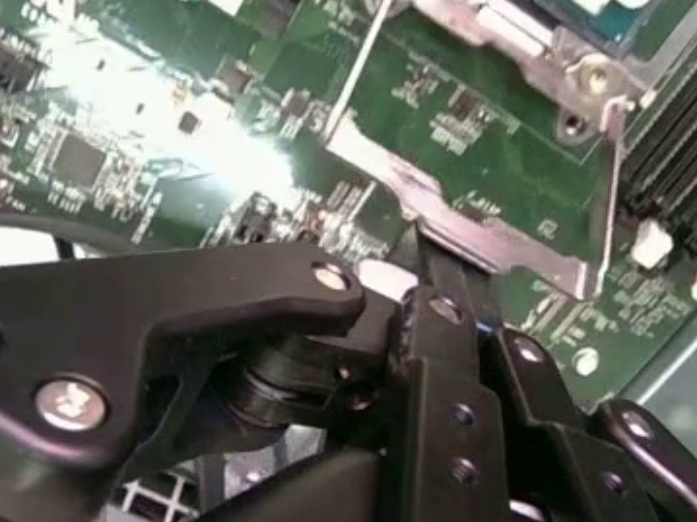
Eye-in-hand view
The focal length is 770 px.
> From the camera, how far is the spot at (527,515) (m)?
0.091 m.
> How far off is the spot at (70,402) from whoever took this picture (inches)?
2.7 in.
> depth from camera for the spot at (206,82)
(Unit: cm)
19.1 cm.
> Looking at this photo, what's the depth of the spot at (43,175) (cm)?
20.3 cm.
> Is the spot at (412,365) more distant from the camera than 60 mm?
Yes.
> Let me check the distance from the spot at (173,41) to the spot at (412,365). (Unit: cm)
12.0 cm.
